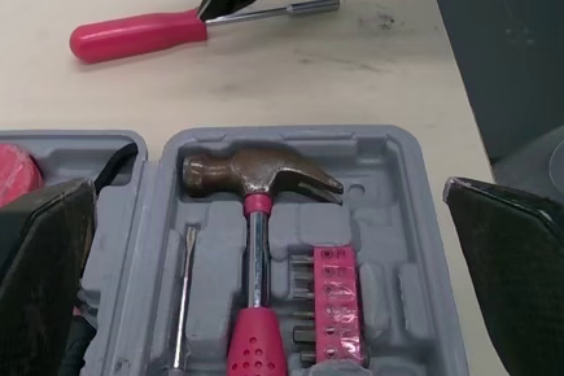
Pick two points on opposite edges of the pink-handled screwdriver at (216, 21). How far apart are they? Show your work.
Physical size ≈ 17.3 cm
Opposite edges: (70, 47), (339, 1)
Size in pixels = √((339 − 70)² + (47 − 1)²) = 273 px
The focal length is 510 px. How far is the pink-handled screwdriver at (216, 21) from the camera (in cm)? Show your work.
Distance from the camera = focal length × physical size ÷ size in pixels = 510 × 17.3 ÷ 273 = 32.3 cm
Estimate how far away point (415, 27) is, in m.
0.313
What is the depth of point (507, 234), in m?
0.080
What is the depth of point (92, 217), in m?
0.110
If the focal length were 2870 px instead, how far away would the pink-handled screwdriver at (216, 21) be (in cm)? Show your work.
Distance from the camera = focal length × physical size ÷ size in pixels = 2870 × 17.3 ÷ 273 = 181.9 cm
